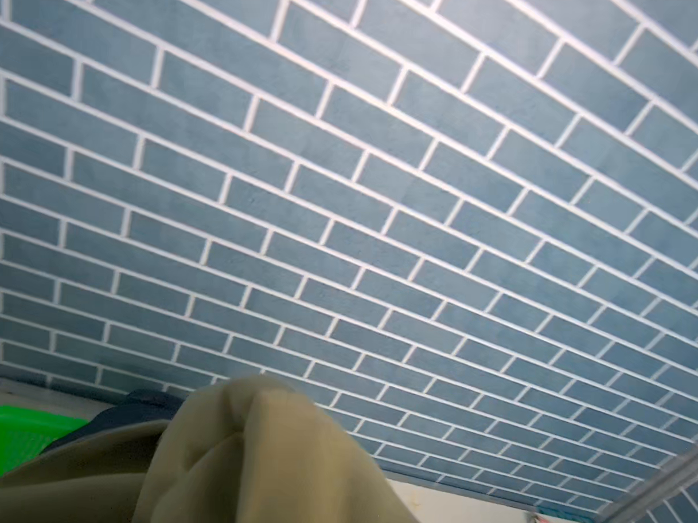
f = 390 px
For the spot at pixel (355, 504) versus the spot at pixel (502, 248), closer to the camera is the spot at pixel (355, 504).
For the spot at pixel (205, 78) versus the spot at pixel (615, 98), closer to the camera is the spot at pixel (205, 78).
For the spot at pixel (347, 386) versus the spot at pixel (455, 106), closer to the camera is the spot at pixel (455, 106).
